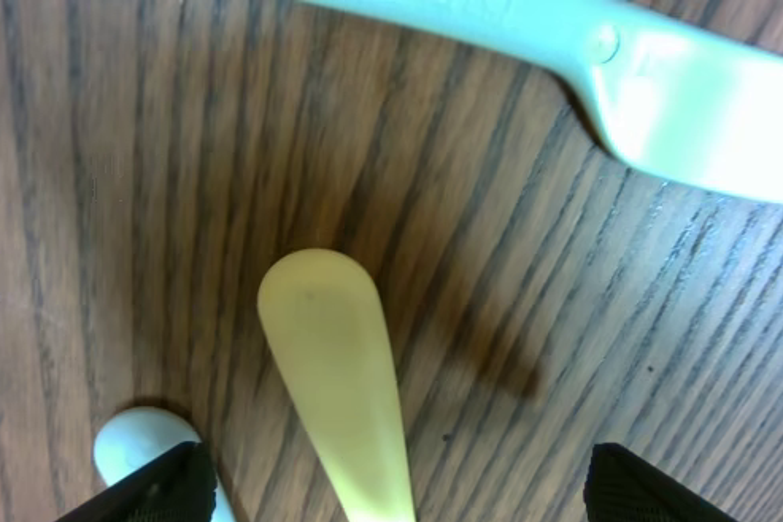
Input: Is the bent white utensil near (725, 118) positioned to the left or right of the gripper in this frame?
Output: Right, judging by the image.
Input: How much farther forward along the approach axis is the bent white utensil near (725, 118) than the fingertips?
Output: Still 1.4 cm.
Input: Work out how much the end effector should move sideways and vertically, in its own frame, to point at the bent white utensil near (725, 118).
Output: Move the gripper 5.3 cm to the right and 6.1 cm up.
